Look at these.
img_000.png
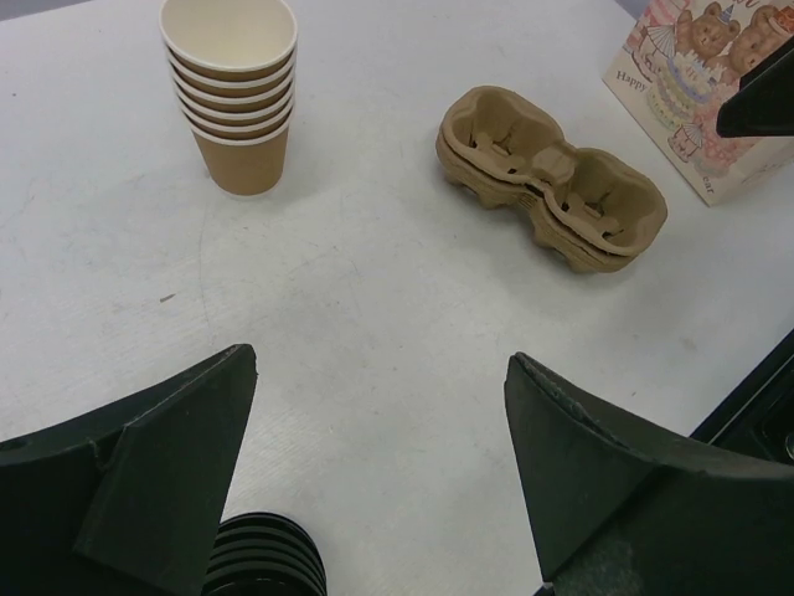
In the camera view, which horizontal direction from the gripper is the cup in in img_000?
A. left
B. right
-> A
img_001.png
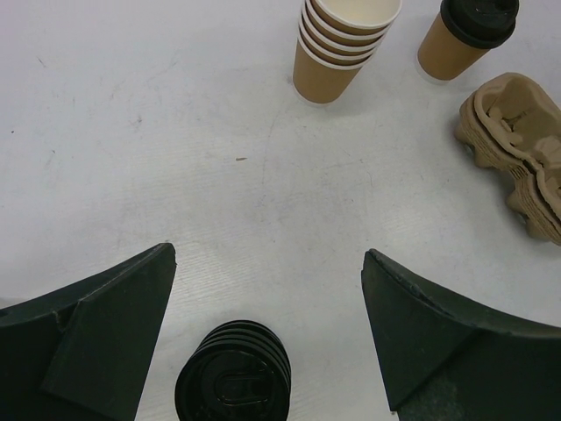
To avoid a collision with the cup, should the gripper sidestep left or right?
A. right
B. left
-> B
